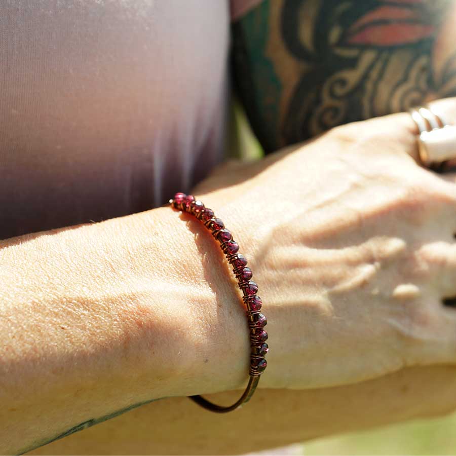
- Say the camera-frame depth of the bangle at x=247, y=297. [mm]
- approx. 209 mm
